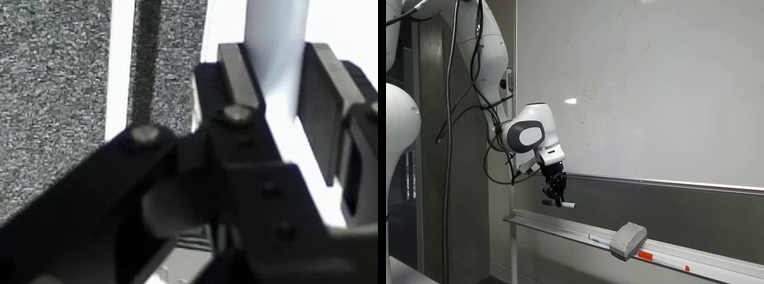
Of pixel (73, 54) and pixel (314, 145), which one is farther from the camera?
Answer:
pixel (73, 54)
Of pixel (266, 14) and pixel (53, 176), which one is farther from the camera?
Answer:
pixel (53, 176)
Depth to pixel (152, 98), please. Round it. Spell it out.
Answer:
one hundred eleven centimetres
Next, the distance between pixel (314, 145) and pixel (28, 160). Round it. Spell it out.
Answer:
ninety-eight centimetres
How far does pixel (28, 160) lie from the point of view of this shot? Round it. Spell it out.
Answer:
one hundred nine centimetres
What is the distance between the camera and pixel (165, 39)? Round it. Spell it out.
Answer:
one hundred five centimetres
Give me the direct distance from pixel (73, 54) to pixel (165, 39). Round it. Spell it out.
Answer:
sixteen centimetres
